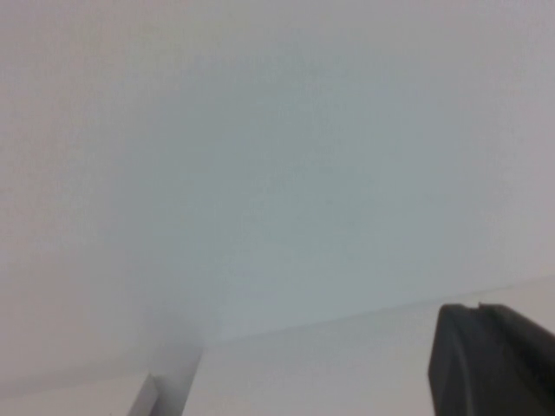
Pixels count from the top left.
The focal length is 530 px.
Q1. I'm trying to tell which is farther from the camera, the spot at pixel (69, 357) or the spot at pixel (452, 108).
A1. the spot at pixel (69, 357)

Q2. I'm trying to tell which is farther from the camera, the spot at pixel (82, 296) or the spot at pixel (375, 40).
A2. the spot at pixel (82, 296)

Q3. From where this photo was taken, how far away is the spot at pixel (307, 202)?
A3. about 0.617 metres

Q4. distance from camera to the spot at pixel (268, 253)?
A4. about 0.635 metres

